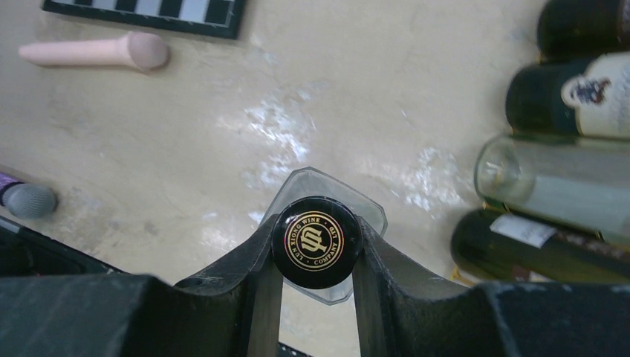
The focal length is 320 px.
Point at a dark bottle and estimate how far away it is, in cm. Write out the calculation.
Position in the image: (567, 100)
Edge pixels: (567, 62), (567, 134)
Apparent size = 134 - 62 = 72 px
Physical size ~ 6.7 cm
Distance from the camera = focal length * physical size / apparent size = 320 * 6.7 / 72 = 29.8 cm
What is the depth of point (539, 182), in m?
0.292
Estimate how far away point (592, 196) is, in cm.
26.1
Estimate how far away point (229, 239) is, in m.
0.429
